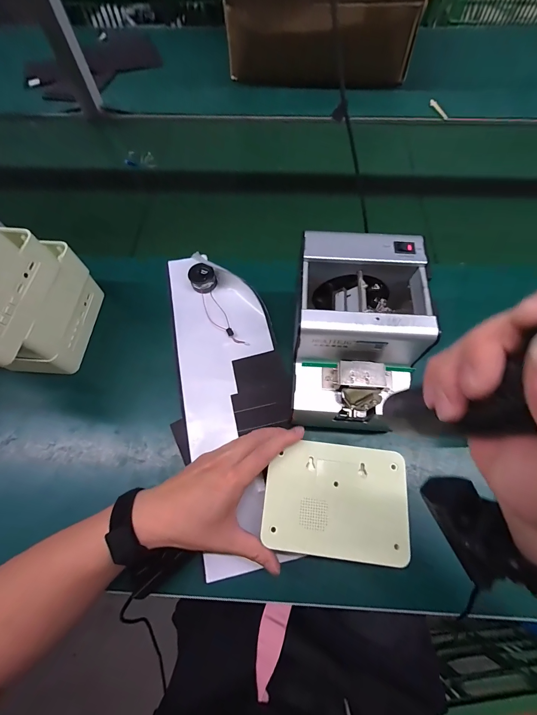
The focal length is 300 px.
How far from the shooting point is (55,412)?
1.270ft

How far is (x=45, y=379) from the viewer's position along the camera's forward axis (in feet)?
1.328

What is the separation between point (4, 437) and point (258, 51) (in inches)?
35.06

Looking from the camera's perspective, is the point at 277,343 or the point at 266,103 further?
the point at 266,103

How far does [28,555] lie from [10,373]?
231 millimetres

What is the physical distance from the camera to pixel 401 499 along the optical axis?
0.979ft

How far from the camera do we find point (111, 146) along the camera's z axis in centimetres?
75.1

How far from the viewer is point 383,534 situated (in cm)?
28.8

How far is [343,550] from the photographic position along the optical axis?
284mm

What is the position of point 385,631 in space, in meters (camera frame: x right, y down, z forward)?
(0.146, 0.343, 0.380)

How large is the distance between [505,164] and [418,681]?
819mm

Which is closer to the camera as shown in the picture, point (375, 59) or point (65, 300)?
point (65, 300)

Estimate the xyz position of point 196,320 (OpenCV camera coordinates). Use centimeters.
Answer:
(-10.4, -5.4, 44.0)

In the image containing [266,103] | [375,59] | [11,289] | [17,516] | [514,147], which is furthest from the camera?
[266,103]

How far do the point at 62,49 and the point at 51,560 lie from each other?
82.4cm

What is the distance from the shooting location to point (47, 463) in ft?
1.209

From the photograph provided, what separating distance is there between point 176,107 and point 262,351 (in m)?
0.668

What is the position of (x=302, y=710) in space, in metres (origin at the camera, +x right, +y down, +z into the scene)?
(0.037, 0.384, 0.331)

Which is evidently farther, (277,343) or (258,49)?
(258,49)

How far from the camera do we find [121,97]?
0.681 meters

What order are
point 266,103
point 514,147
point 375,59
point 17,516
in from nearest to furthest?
1. point 17,516
2. point 514,147
3. point 375,59
4. point 266,103

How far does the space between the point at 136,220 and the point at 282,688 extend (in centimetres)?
72.8

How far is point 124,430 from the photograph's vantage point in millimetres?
386
